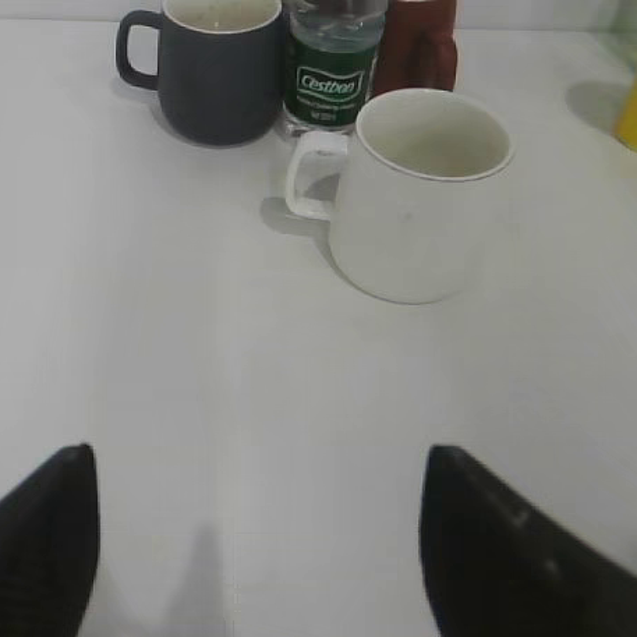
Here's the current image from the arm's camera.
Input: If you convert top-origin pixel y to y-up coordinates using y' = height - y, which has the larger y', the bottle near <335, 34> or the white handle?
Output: The bottle.
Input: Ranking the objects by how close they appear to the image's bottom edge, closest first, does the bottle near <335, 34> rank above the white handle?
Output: No.
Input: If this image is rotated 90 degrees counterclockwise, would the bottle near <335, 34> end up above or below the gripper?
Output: Above.
